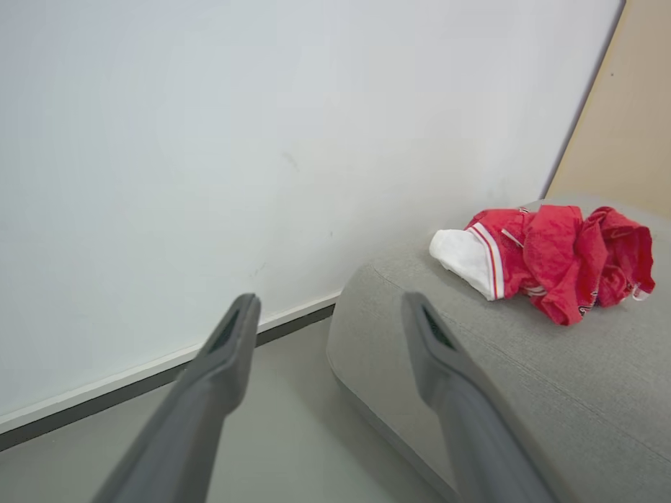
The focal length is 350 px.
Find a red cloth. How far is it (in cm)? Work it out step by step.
Position in the image: (571, 260)
Endpoints: (556, 206), (565, 324)
Span in pixels = √((565 − 556)² + (324 − 206)²) = 118 px
Actual span ≈ 14.8 cm
Distance = focal length × actual span / span in pixels = 350 × 14.8 / 118 = 43.9 cm
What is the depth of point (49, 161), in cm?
42.5
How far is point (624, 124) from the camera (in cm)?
113.2
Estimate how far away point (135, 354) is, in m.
0.638
